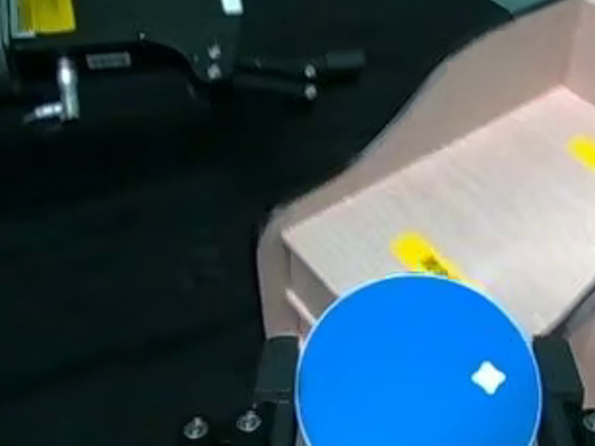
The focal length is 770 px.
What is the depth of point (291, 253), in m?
0.31
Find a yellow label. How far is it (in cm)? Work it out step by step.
Pixel: (47, 12)
Endpoints: (20, 13), (72, 7)
Span in the image = √((72 - 20)² + (13 - 7)²) = 52 px
Physical span ≈ 2.1 cm
Distance = focal length × physical span / span in the image = 770 × 2.1 / 52 = 31.1 cm
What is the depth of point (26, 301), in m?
0.38
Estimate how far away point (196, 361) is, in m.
0.35
